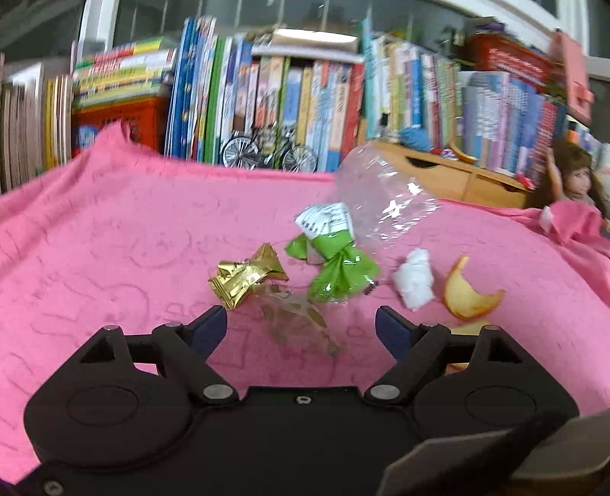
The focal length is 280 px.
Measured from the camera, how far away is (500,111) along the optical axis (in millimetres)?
447

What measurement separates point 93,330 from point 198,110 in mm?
429

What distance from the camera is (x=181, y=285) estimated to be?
0.218 m

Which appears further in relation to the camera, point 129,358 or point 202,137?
point 202,137

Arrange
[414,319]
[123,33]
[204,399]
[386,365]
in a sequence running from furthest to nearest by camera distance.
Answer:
[123,33] > [414,319] > [386,365] > [204,399]

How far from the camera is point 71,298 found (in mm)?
174

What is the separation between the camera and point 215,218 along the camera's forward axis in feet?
1.064

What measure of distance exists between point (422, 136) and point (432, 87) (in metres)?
0.117

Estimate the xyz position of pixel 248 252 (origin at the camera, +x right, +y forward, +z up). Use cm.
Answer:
(-5.4, 27.4, -1.1)

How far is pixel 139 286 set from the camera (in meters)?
0.206

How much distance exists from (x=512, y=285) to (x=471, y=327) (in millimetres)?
144

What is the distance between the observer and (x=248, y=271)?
21.3 cm

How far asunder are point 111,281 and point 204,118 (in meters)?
0.374

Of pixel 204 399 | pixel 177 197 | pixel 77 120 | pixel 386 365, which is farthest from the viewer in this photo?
pixel 77 120

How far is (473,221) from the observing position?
0.442 meters

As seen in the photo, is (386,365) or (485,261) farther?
(485,261)

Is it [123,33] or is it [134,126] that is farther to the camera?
[123,33]

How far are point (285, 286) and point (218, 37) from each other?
17.98 inches

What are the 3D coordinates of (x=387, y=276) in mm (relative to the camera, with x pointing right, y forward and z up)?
(81, 265, -35)

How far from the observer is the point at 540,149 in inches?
18.92

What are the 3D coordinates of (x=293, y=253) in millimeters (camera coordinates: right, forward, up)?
(-10, 272, -13)

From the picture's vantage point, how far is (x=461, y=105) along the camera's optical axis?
1.623 ft

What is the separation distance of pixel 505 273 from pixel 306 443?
0.369 meters
